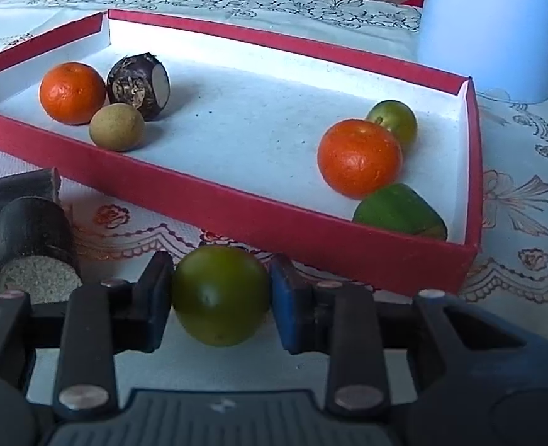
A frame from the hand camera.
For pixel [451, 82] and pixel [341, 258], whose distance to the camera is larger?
Pixel [451, 82]
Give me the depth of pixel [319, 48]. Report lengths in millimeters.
Approximately 333mm
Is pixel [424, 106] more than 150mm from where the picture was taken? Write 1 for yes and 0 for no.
1
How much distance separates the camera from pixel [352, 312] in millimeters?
Approximately 89mm
